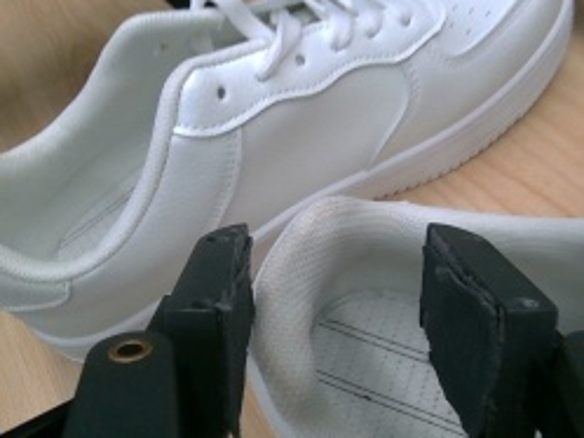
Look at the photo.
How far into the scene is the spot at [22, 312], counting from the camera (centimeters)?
Roughly 17.6 centimeters.
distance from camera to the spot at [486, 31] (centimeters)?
Roughly 19.7 centimeters.
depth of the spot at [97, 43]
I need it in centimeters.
Roughly 35.6 centimeters.
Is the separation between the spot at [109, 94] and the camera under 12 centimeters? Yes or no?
No.
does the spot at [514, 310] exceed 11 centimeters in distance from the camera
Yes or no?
No.
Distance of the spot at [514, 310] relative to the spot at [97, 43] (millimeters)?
Roughly 356 millimeters.
